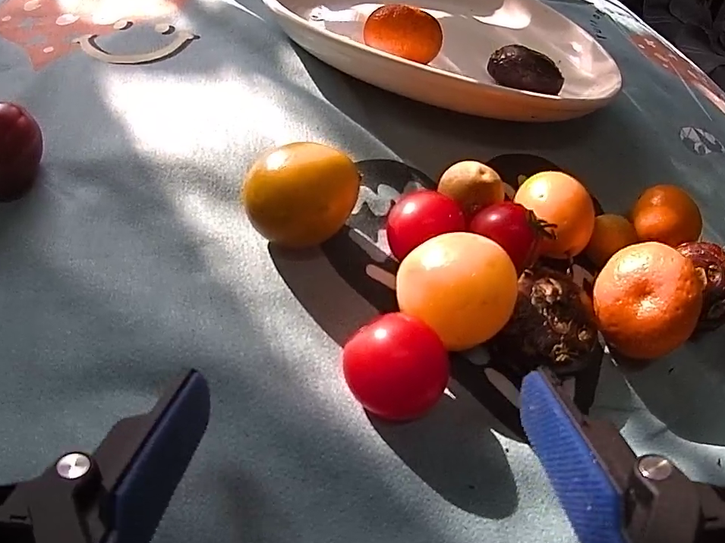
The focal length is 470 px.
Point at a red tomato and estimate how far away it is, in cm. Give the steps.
Pixel: (395, 362)
Edge pixels: (354, 395), (439, 341)
Size in the image = √((439 − 354)² + (395 − 341)²) = 101 px
Physical size ≈ 2.9 cm
Distance from the camera = focal length × physical size ÷ size in the image = 470 × 2.9 ÷ 101 = 13.5 cm
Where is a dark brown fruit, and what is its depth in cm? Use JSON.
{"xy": [711, 260], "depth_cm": 16.8}
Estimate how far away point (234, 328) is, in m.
0.147
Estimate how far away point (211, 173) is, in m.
0.187
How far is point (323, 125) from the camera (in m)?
0.220
